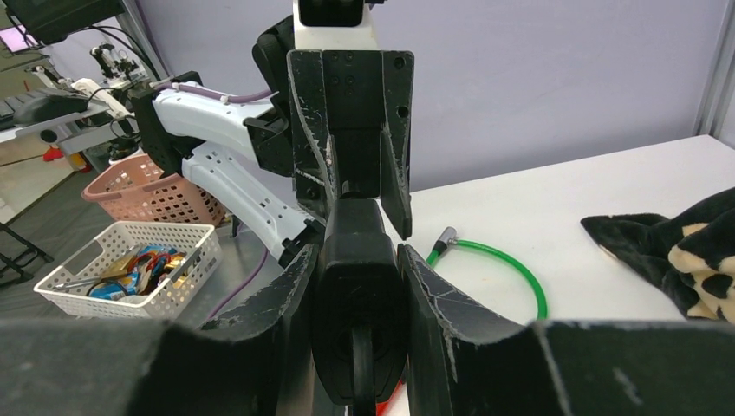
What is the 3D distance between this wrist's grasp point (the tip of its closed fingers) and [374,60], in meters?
0.139

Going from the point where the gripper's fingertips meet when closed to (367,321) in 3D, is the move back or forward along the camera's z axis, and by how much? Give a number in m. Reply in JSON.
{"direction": "back", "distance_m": 0.045}

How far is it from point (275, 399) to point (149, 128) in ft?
1.700

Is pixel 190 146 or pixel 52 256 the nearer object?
pixel 190 146

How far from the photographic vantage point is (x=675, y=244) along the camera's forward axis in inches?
16.62

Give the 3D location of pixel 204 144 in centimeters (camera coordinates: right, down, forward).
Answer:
(-22.8, -9.2, 53.0)

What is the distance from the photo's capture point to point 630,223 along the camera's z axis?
0.571 metres

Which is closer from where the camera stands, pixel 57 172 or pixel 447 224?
pixel 447 224

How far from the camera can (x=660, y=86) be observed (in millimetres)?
712

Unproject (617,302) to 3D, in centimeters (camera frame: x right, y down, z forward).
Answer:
(33.2, 12.3, 49.0)

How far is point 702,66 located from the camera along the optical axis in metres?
0.688

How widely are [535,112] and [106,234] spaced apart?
94.5 centimetres

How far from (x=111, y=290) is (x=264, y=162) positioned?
536 millimetres

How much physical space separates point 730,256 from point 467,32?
502 millimetres

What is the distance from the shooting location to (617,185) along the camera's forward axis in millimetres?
670

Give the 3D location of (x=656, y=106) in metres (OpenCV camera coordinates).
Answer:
(0.576, -0.204, 0.734)

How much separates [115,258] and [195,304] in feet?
0.903

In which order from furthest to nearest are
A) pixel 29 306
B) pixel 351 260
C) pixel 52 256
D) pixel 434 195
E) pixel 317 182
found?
pixel 52 256 → pixel 29 306 → pixel 434 195 → pixel 317 182 → pixel 351 260

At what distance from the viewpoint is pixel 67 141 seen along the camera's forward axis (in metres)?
0.693

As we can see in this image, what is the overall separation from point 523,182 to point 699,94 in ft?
1.218

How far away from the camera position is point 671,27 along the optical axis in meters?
0.651

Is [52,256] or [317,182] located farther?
[52,256]

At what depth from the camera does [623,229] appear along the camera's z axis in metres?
0.569

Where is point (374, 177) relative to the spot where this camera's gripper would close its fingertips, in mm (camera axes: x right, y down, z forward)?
(8, -39, 108)

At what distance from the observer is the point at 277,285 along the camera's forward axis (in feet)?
0.325

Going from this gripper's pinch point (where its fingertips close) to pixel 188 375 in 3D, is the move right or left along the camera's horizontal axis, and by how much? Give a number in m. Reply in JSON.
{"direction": "left", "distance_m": 0.019}

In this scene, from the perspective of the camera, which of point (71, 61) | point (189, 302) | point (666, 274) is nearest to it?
point (666, 274)
